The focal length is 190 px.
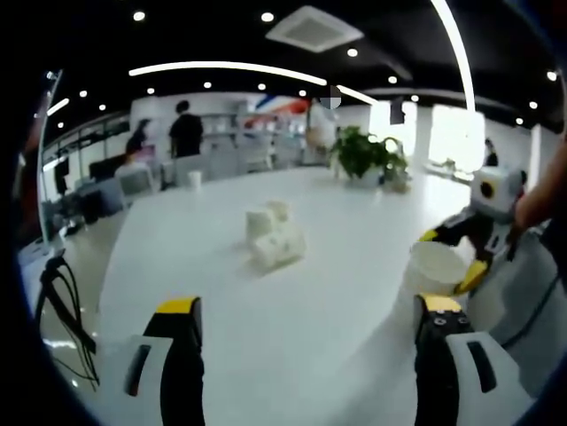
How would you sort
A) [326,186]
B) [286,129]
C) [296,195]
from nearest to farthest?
[296,195] → [326,186] → [286,129]

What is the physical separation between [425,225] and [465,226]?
0.35 m

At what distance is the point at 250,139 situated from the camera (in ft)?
16.11

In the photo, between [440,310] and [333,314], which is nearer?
[440,310]

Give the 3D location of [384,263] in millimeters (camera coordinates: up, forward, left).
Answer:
(-91, 352, -166)

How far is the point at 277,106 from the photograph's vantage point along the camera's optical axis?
5015 mm

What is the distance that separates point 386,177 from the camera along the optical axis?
0.90 m

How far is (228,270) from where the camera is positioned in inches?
12.61

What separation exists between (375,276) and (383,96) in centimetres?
592.7

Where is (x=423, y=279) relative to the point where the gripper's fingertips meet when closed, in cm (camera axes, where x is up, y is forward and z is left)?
(-1.3, 3.7, -12.8)

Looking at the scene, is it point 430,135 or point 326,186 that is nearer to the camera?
point 326,186

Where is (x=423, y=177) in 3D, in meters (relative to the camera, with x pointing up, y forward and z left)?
(0.362, 1.431, -1.081)

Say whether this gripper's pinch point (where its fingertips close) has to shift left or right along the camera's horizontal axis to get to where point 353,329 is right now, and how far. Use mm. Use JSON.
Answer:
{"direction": "right", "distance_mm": 70}

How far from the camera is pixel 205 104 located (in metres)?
3.79

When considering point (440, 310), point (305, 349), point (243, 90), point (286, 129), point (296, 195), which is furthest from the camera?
point (286, 129)

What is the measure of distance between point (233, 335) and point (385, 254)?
334 mm

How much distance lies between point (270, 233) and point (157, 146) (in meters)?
3.05

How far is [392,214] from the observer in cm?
59.7

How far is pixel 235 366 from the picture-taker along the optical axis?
0.16 m

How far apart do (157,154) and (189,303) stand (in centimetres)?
315.5

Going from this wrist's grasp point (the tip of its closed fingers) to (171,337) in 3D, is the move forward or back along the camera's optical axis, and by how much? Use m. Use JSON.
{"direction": "back", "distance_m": 0.068}

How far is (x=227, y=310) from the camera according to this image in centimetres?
23.7

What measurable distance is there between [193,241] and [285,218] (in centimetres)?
23.5

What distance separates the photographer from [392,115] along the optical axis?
6.312ft

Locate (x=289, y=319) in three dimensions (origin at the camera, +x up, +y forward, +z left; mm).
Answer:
(-139, 232, 19)

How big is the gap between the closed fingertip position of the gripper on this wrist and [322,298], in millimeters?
167

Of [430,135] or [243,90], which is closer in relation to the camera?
[430,135]
